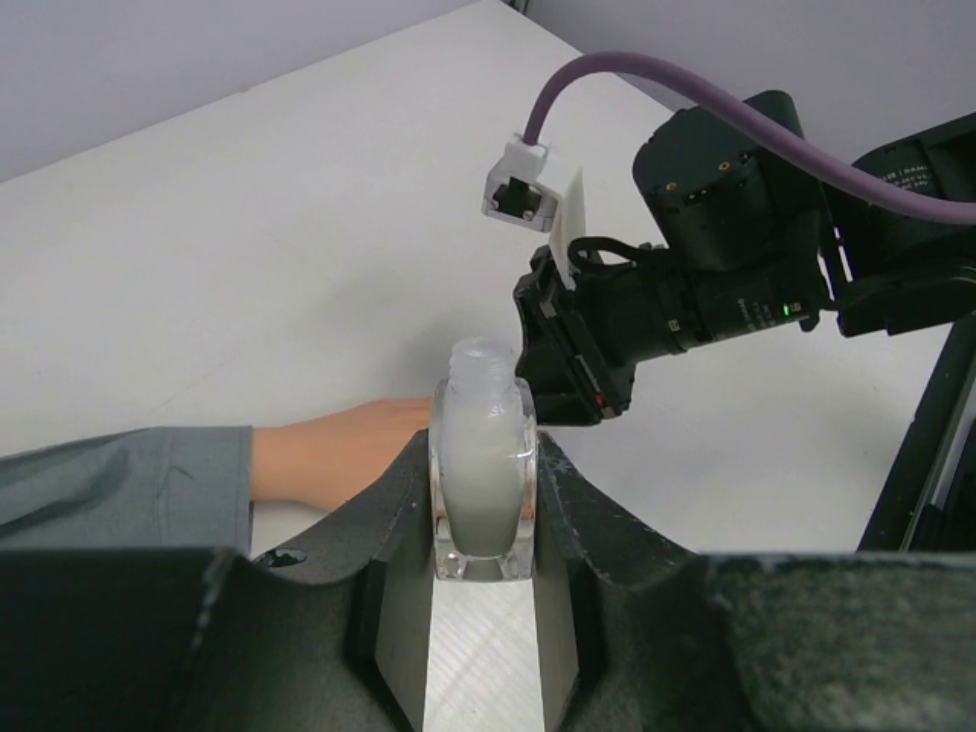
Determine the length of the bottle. Roughly 5.0 cm.
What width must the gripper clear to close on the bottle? Roughly 2.0 cm.
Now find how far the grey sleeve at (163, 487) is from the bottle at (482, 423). Roughly 28.8 cm.
